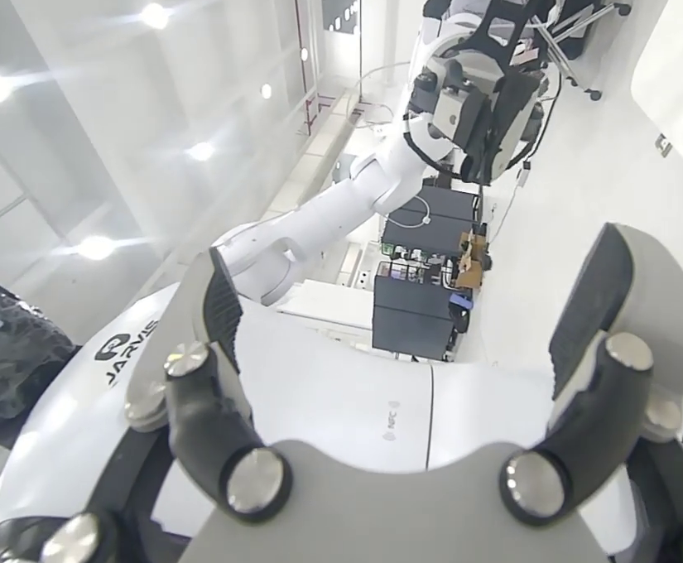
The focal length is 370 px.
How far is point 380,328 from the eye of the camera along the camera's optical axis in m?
5.506

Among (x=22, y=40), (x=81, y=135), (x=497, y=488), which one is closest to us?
(x=497, y=488)

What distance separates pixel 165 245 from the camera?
218.20 inches

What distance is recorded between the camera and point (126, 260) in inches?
204.50

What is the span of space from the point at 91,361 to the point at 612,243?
487mm

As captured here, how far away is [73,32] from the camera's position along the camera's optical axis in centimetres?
388.2

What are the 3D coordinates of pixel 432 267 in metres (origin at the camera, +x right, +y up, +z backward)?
(1.194, 0.201, -4.649)

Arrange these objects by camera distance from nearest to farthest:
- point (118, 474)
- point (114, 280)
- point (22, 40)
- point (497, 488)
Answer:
point (497, 488) → point (118, 474) → point (22, 40) → point (114, 280)

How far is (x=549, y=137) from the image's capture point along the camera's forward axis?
2740mm

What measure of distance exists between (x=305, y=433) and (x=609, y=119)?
2.338 metres

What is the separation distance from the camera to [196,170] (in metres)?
5.587

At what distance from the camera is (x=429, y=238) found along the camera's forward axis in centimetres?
453.8

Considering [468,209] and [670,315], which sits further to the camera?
[468,209]

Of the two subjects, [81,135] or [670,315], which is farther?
[81,135]

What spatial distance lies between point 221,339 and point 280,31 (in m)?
7.438

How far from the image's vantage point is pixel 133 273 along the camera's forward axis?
5.330 m

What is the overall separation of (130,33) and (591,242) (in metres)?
5.239

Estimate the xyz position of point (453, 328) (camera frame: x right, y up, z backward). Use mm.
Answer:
(1573, -613, -5065)

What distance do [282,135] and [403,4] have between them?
316.7 centimetres

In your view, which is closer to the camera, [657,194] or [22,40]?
[657,194]

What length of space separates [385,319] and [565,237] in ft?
10.919

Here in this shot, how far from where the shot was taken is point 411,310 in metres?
5.079

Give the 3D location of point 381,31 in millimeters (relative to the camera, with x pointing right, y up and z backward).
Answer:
(710, 4548, -6013)
